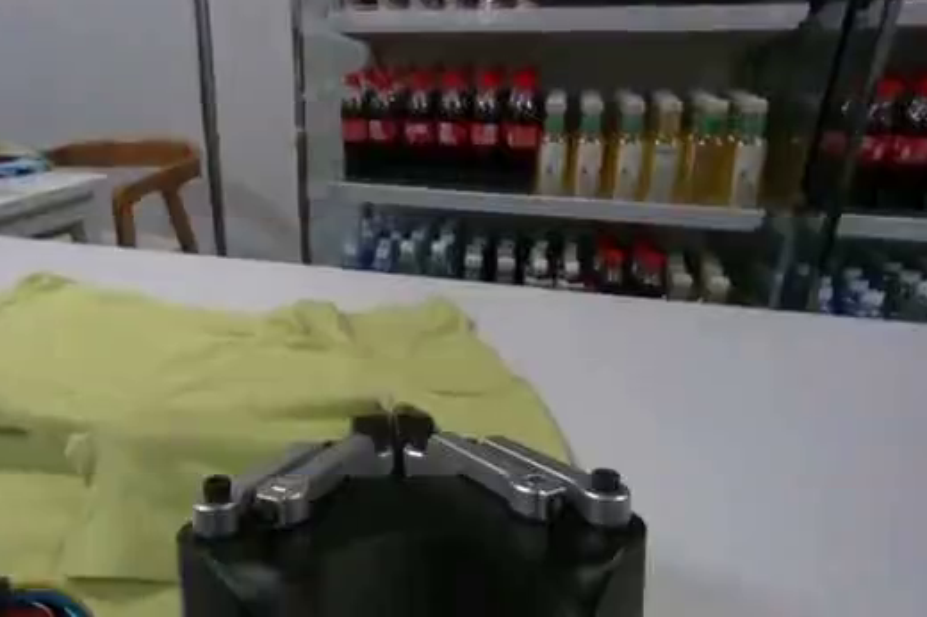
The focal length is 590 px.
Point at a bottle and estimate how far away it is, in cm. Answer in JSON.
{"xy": [587, 157], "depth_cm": 119.7}
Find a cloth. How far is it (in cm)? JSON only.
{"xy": [16, 437], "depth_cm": 34.5}
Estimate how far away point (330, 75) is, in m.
1.837
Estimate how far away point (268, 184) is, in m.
2.065
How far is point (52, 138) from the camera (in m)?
2.288
